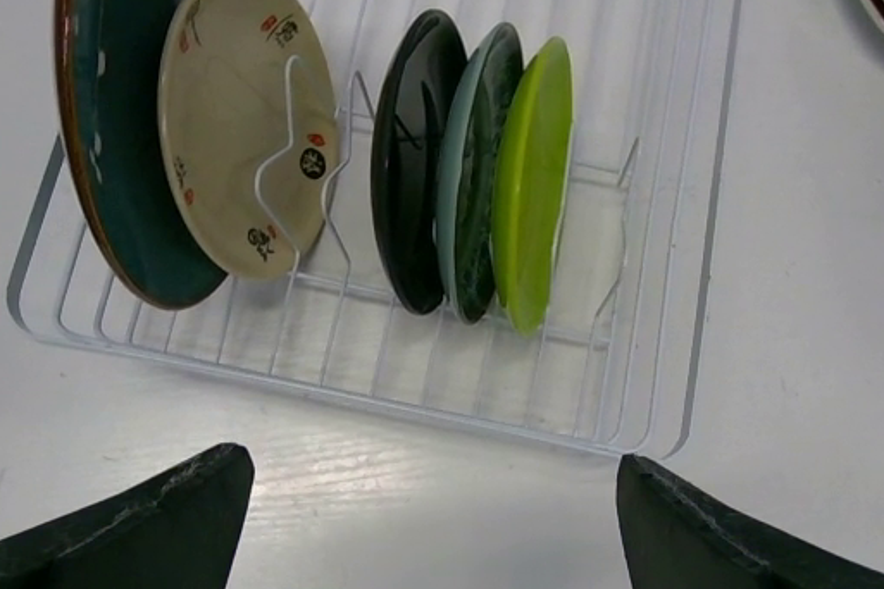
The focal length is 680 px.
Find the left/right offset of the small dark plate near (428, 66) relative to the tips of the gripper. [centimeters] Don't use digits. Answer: Left by one centimetre
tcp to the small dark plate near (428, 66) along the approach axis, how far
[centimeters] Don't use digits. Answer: Twenty-three centimetres
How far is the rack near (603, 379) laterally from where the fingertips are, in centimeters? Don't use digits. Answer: Right by ten centimetres
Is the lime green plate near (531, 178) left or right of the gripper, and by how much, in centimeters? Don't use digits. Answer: Right by four centimetres
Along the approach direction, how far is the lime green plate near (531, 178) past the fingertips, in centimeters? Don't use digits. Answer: Eighteen centimetres
